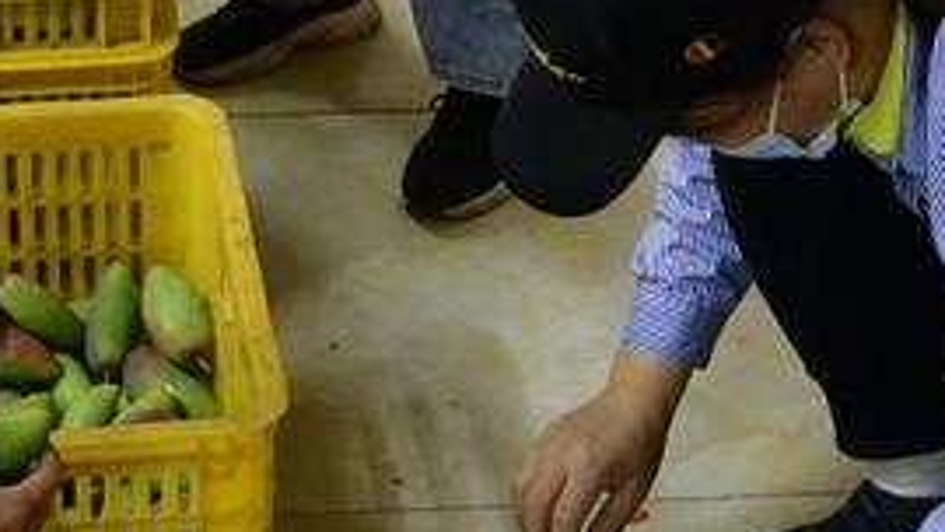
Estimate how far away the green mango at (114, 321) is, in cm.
237.7
